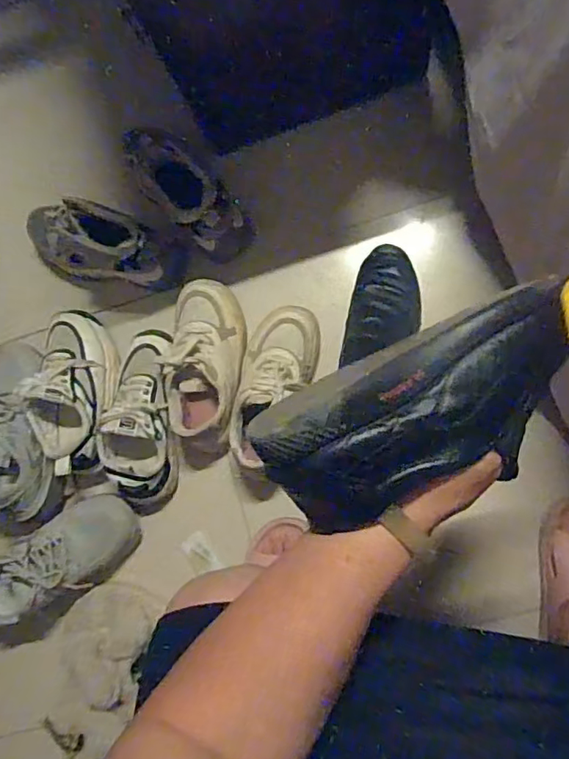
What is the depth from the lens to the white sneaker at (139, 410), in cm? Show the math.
Edge pixels: (137, 333), (150, 511)
True size across the line of sight: about 25.8 cm
Apparent size = sqrt((150 - 137)^2 + (511 - 333)^2) = 178 px
Focal length: about 550 px
Distance from the camera = focal length * true size / apparent size = 550 * 25.8 / 178 = 79.7 cm
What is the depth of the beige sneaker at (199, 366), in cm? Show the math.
Edge pixels: (219, 281), (188, 444)
True size across the line of sight: about 24.1 cm
Apparent size = sqrt((219 - 188)^2 + (444 - 281)^2) = 166 px
Distance from the camera = focal length * true size / apparent size = 550 * 24.1 / 166 = 79.8 cm
